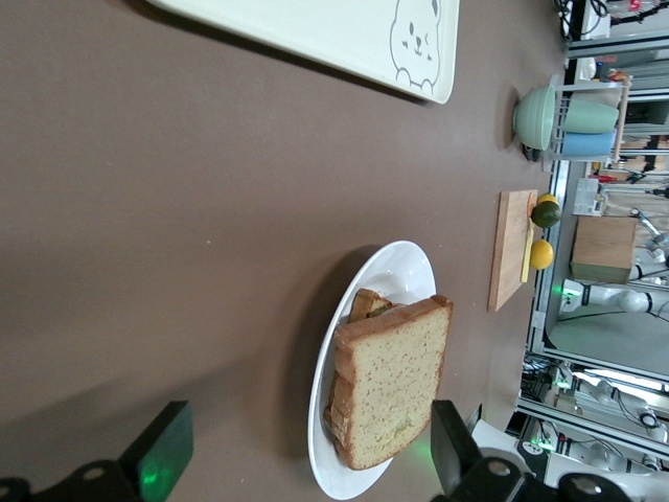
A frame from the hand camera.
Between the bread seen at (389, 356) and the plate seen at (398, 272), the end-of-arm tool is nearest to the bread.
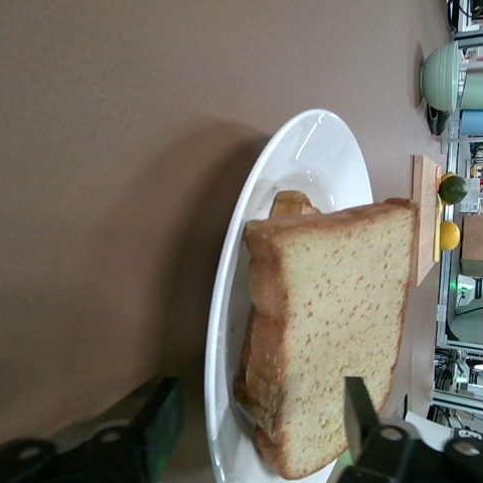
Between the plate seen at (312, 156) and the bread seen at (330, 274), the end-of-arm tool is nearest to the bread.
